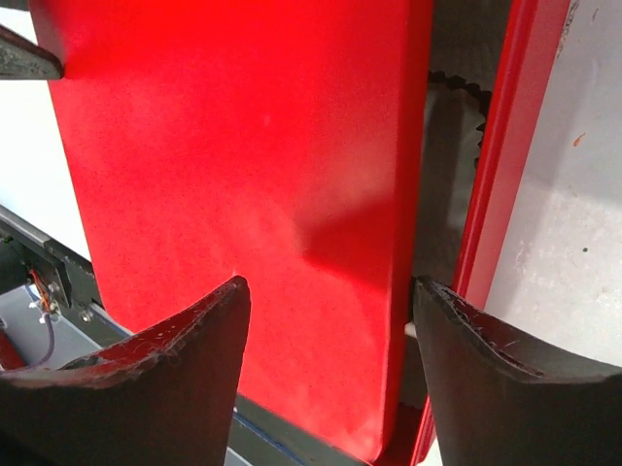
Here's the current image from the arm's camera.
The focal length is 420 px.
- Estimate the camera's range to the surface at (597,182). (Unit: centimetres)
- 15.0 cm from the camera.
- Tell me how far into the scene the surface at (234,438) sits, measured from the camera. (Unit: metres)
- The depth is 0.412 m.
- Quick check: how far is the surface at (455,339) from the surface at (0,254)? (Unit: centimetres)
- I'd say 60.2 cm.
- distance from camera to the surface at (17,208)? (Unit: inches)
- Approximately 20.9 in.
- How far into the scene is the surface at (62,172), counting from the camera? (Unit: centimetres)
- About 41.3 cm.
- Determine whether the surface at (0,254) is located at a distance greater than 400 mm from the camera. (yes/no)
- yes
